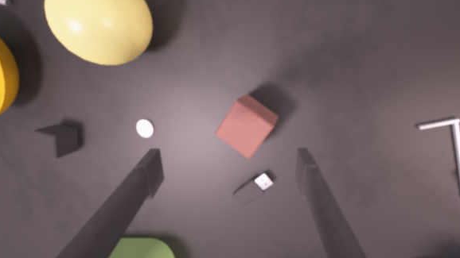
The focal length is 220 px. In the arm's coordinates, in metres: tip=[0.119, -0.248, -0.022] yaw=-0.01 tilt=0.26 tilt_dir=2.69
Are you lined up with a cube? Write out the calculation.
Cube: at (247, 125)
Where the gripper would land: (252, 132)
Offset right in the image ≈ -0.005 m
Offset up in the image ≈ 0.005 m
Image right, in the arm's axes = (cos(yaw), sin(yaw)) = (cos(-0.01), sin(-0.01)) = (1.000, -0.010)
Image up, in the arm's axes = (-sin(yaw), cos(yaw)) = (0.010, 1.000)
Move = offset right × image right + offset up × image up = -0.005 × (1.000, -0.010) + 0.005 × (0.010, 1.000) = (-0.005, 0.005) m
Target = tip + move = (0.119, -0.248) + (-0.005, 0.005) = (0.114, -0.243) m
Distance to move = √((-0.005)² + 0.005²) = 0.007 m
Lined up (within 0.02 m)? 0.007 < 0.02, so yes
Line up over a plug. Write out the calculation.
Plug: at (252, 189)
Where the gripper would land: (252, 132)
Offset right in the image ≈ -0.006 m
Offset up in the image ≈ -0.062 m
Image right, in the arm's axes = (cos(yaw), sin(yaw)) = (cos(-0.01), sin(-0.01)) = (1.000, -0.010)
Image up, in the arm's axes = (-sin(yaw), cos(yaw)) = (0.010, 1.000)
Move = offset right × image right + offset up × image up = -0.006 × (1.000, -0.010) + (-0.062) × (0.010, 1.000) = (-0.007, -0.062) m
Target = tip + move = (0.119, -0.248) + (-0.007, -0.062) = (0.112, -0.310) m
Distance to move = √((-0.007)² + (-0.062)²) = 0.062 m
Lined up before the move (within 0.02 m)? 0.062 ≥ 0.02, so no
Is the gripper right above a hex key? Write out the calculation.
Hex key: at (458, 150)
Where the gripper would land: (252, 132)
Offset right in the image ≈ 0.147 m
Offset up in the image ≈ -0.014 m
Image right, in the arm's axes = (cos(yaw), sin(yaw)) = (cos(-0.01), sin(-0.01)) = (1.000, -0.010)
Image up, in the arm's axes = (-sin(yaw), cos(yaw)) = (0.010, 1.000)
Move = offset right × image right + offset up × image up = 0.147 × (1.000, -0.010) + (-0.014) × (0.010, 1.000) = (0.147, -0.015) m
Target = tip + move = (0.119, -0.248) + (0.147, -0.015) = (0.266, -0.263) m
Distance to move = √(0.147² + (-0.015)²) = 0.148 m
Lined up (within 0.02 m)? 0.148 ≥ 0.02, so no
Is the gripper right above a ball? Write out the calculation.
Ball: at (98, 16)
Where the gripper would land: (252, 132)
Offset right in the image ≈ -0.095 m
Offset up in the image ≈ 0.079 m
Image right, in the arm's axes = (cos(yaw), sin(yaw)) = (cos(-0.01), sin(-0.01)) = (1.000, -0.010)
Image up, in the arm's axes = (-sin(yaw), cos(yaw)) = (0.010, 1.000)
Move = offset right × image right + offset up × image up = -0.095 × (1.000, -0.010) + 0.079 × (0.010, 1.000) = (-0.094, 0.080) m
Target = tip + move = (0.119, -0.248) + (-0.094, 0.080) = (0.025, -0.168) m
Distance to move = √((-0.094)² + 0.080²) = 0.123 m
Lined up (within 0.02 m)? 0.123 ≥ 0.02, so no
